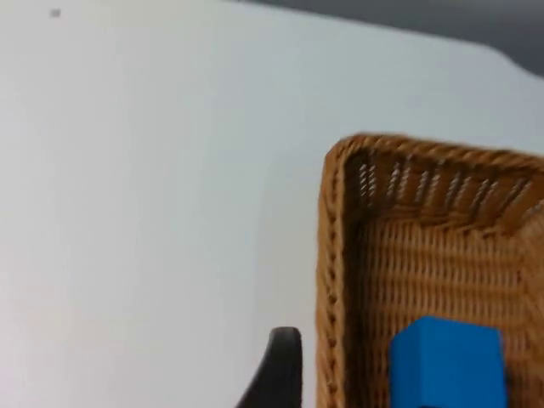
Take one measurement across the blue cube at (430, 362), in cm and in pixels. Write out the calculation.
Actual span: about 7.2 cm
Edge pixels: (389, 362), (504, 362)
Span in the image = 504 - 389 = 115 px
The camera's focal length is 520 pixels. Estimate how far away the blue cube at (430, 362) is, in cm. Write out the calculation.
Depth = focal length * actual span / span in the image = 520 * 7.2 / 115 = 32.6 cm
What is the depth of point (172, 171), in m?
0.441
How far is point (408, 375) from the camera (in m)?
0.329
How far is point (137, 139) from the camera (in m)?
0.452
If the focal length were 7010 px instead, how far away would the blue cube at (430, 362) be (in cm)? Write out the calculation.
Depth = focal length * actual span / span in the image = 7010 * 7.2 / 115 = 438.9 cm
